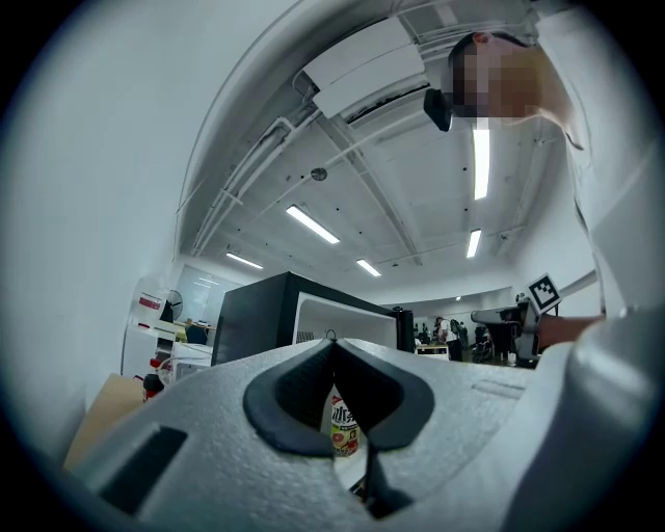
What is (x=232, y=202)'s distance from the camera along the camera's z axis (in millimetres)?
2060

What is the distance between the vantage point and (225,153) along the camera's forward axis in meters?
1.731

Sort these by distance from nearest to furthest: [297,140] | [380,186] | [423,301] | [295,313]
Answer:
[295,313], [297,140], [380,186], [423,301]

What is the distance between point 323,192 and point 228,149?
180.8cm

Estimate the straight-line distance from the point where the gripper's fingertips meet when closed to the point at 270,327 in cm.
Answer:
11.4

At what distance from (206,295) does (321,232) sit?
163.75 inches

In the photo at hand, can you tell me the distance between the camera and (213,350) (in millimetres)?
324

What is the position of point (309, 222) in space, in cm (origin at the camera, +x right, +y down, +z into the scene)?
(-39.7, -67.3, 256.0)

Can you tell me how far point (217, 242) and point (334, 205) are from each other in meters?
4.020

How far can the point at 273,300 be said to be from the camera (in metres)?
0.197

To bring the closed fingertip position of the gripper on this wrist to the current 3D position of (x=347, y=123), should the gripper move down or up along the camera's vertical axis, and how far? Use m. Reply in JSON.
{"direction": "up", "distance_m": 1.397}

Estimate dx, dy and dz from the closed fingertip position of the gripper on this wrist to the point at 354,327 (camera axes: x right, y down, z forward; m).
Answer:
(0.069, 0.175, 0.414)

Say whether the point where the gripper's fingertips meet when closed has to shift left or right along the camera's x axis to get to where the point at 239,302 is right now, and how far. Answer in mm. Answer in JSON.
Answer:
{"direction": "left", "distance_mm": 198}

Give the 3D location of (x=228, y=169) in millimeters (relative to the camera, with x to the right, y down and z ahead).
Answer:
(-1806, -1609, 2173)

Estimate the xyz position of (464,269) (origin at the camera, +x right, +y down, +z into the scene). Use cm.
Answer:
(424.7, 21.5, 416.9)

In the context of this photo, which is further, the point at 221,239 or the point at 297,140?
the point at 221,239

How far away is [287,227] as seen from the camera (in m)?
3.994

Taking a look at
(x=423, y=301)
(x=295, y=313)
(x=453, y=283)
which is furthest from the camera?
(x=423, y=301)

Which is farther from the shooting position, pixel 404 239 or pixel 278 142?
pixel 404 239

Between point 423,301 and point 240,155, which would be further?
point 423,301

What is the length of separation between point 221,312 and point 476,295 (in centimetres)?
620.0

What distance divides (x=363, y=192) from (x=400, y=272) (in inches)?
136.23

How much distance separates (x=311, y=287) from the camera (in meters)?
0.223

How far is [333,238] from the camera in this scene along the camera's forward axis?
9.686ft

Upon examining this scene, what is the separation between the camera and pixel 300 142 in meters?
1.990

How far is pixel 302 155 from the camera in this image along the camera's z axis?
86.29 inches

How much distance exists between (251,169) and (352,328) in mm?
2050
